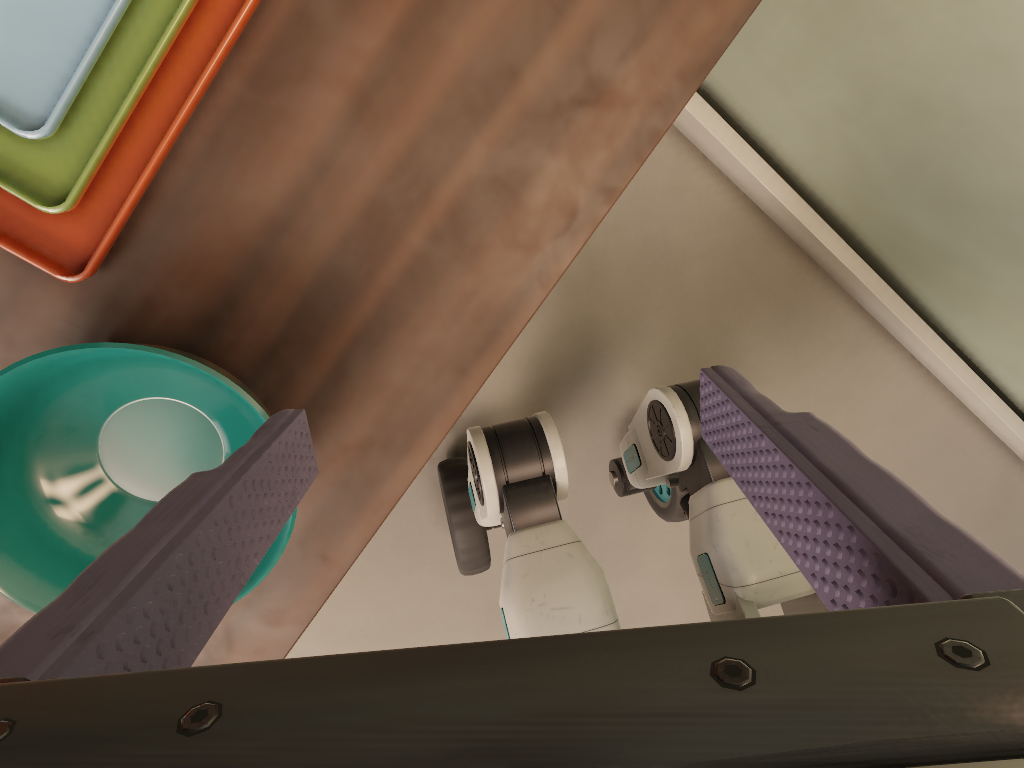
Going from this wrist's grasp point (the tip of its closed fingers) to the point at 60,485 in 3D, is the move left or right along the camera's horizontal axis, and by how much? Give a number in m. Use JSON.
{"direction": "left", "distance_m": 0.232}

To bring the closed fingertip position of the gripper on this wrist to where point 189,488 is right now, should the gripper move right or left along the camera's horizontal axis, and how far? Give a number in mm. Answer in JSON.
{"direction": "left", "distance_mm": 76}

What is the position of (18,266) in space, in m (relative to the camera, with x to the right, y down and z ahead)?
(-0.240, -0.057, 0.305)

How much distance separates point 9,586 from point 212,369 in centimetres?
14.4

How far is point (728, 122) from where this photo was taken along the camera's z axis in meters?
1.070

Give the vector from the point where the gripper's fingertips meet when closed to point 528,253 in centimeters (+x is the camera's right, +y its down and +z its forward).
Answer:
(1.2, -8.7, 15.0)

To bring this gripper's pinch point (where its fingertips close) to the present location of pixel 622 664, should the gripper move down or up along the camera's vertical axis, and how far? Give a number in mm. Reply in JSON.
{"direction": "down", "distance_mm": 19}

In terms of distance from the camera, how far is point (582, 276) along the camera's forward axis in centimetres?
114.6

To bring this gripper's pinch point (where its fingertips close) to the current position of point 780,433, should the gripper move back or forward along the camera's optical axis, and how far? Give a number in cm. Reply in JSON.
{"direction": "back", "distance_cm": 6.0}

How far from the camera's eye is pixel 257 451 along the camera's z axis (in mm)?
174

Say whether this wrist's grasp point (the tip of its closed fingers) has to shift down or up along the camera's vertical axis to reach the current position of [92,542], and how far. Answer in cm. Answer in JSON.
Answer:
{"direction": "down", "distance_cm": 7.2}

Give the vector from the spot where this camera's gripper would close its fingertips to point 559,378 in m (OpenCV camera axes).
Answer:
(0.094, -0.023, 0.992)

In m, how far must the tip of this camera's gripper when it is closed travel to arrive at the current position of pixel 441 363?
0.166

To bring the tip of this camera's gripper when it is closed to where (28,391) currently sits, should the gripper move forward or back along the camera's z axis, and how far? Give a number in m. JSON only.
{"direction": "forward", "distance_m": 0.085}

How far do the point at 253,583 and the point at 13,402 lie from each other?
0.455 feet

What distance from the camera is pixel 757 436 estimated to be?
0.155 metres

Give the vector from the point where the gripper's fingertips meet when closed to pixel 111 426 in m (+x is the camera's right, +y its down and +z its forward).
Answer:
(-0.209, 0.010, 0.123)

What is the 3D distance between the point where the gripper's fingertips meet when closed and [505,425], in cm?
59.3

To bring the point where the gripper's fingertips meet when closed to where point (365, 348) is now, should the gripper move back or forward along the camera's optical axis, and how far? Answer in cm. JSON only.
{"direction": "forward", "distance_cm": 14.7}
